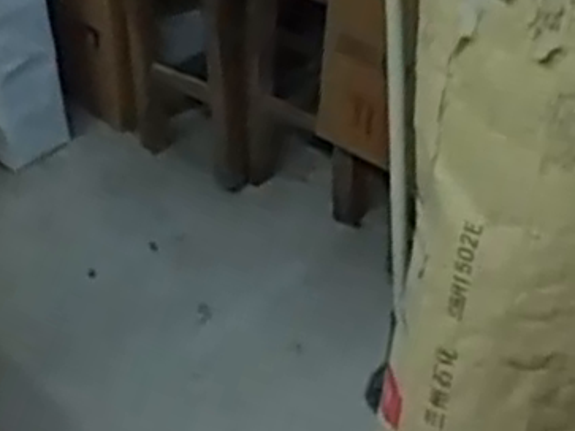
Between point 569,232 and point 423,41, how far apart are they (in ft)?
0.738

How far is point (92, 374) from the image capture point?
1.679 meters

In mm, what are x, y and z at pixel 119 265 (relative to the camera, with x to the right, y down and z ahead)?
(-289, 86, 1867)

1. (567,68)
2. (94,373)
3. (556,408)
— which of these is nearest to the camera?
(567,68)

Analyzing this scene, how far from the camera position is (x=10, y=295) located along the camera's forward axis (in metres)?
1.877

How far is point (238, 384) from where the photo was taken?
161.7 cm

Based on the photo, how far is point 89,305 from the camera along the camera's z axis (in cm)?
180.3

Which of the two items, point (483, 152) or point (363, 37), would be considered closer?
point (483, 152)

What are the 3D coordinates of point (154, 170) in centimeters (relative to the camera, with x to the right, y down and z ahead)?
(-26.4, -9.0, 214.7)

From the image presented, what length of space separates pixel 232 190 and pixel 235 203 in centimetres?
4.3

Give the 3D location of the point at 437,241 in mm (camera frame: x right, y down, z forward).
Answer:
(153, 26, 1084)

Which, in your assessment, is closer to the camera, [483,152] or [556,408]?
[483,152]

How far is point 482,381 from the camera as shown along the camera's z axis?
42.92 inches

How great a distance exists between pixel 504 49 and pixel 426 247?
24.5cm

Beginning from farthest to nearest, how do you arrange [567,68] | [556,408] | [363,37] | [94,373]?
[94,373] > [363,37] > [556,408] > [567,68]

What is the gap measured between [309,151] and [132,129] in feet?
1.207

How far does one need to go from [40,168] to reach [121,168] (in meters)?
0.160

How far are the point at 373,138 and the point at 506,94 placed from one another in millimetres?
689

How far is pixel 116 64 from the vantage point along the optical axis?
2103 millimetres

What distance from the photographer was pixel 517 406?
109.9 centimetres

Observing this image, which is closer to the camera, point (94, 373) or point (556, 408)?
point (556, 408)

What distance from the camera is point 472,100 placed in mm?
983

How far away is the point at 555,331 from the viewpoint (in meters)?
1.041
